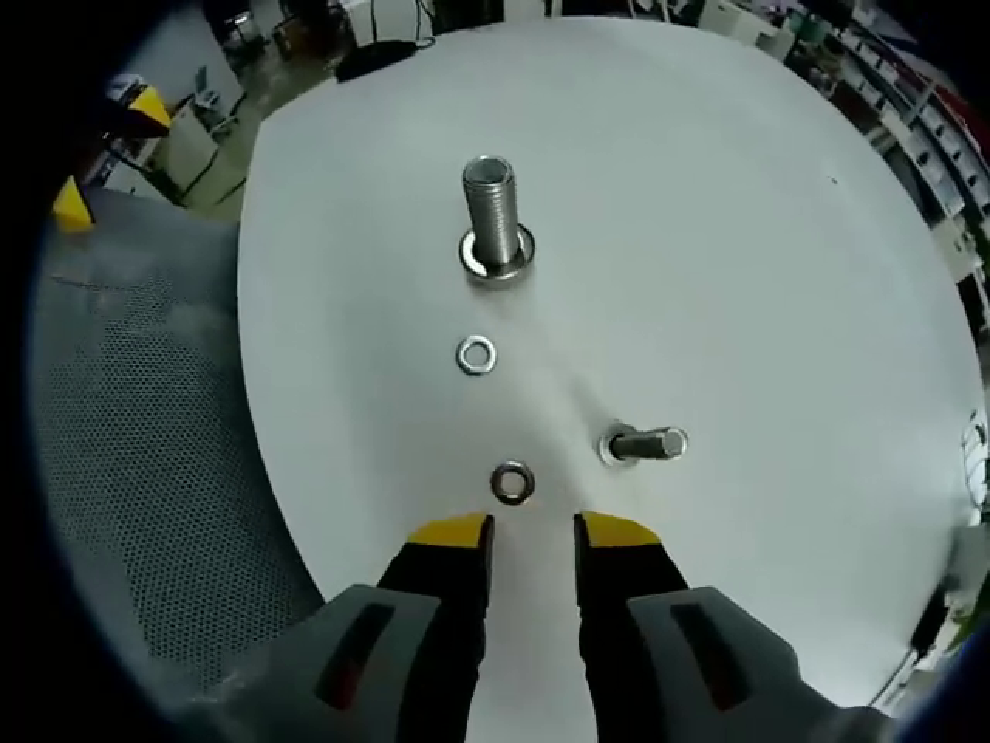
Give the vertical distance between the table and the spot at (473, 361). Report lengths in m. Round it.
0.00 m
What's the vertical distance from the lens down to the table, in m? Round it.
0.15 m
